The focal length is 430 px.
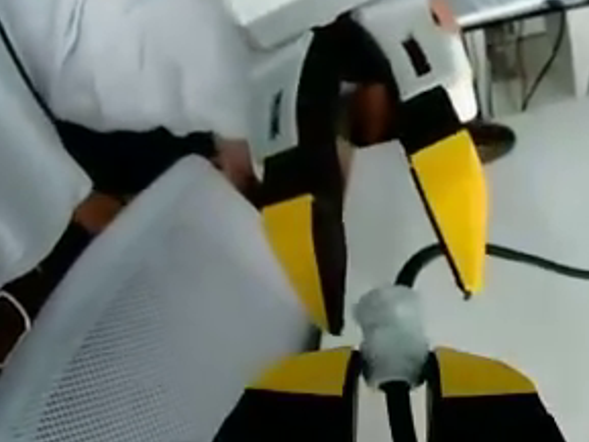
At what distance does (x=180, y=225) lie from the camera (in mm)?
327

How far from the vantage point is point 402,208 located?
43.7 centimetres

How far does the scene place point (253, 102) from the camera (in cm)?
18.3

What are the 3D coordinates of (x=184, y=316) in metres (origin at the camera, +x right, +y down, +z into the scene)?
(-0.081, 0.071, 0.305)

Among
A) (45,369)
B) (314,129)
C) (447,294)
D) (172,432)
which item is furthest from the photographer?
(447,294)

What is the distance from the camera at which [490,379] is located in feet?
0.292

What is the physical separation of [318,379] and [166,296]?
228 mm

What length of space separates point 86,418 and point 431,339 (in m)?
0.245

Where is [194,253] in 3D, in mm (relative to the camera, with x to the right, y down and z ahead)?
(-77, 27, 329)

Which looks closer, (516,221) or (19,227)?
(19,227)

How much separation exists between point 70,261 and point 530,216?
1.237 feet

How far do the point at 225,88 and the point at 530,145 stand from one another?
34.7 cm

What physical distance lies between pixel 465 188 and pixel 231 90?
0.192 m

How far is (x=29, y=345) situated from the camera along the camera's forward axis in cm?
22.1

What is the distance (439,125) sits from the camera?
0.134 meters

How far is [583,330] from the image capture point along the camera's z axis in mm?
246

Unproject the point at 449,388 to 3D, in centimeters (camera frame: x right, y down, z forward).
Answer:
(3.3, 4.0, 9.0)

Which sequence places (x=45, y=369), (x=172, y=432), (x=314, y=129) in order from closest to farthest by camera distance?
(x=314, y=129)
(x=45, y=369)
(x=172, y=432)

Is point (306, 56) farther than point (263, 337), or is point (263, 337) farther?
point (263, 337)

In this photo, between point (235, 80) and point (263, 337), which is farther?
point (263, 337)

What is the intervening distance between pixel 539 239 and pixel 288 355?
0.757 feet

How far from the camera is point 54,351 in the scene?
23.4cm

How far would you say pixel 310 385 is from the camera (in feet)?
0.308
